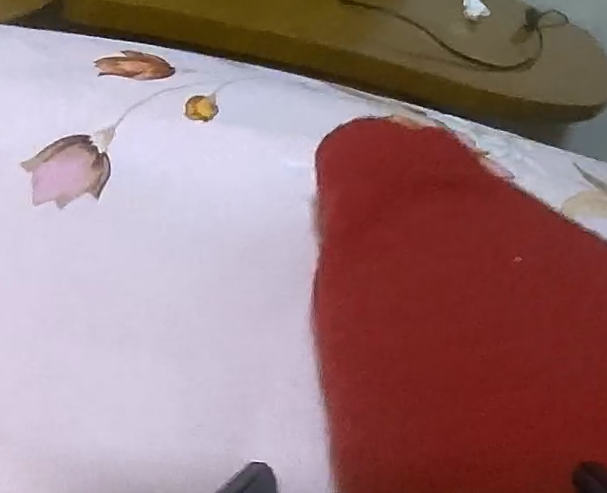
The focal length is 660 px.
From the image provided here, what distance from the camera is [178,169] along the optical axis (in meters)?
0.22

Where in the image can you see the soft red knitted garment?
(512, 365)

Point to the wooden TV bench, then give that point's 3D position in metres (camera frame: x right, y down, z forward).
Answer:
[335, 18], at (0.025, -0.223, 0.623)

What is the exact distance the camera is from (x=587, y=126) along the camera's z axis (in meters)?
1.19

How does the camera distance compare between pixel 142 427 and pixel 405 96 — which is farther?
pixel 405 96

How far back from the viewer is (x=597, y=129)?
1.20m

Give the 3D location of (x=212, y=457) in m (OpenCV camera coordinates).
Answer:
(-0.022, 0.048, 0.147)

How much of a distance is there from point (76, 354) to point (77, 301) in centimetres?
1.7

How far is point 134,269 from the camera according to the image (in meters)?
0.18

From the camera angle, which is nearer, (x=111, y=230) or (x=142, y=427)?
(x=142, y=427)

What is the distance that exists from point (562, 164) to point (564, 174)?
0.051ft

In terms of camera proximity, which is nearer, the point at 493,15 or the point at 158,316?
the point at 158,316

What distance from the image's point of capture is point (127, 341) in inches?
6.48

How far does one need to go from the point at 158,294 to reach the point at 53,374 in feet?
0.13

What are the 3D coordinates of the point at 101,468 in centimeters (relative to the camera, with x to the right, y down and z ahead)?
(-4.6, 4.7, 13.6)

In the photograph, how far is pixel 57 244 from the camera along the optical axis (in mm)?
181

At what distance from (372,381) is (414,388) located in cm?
1.2

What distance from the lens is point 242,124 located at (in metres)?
0.26

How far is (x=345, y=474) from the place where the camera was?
14.4 centimetres
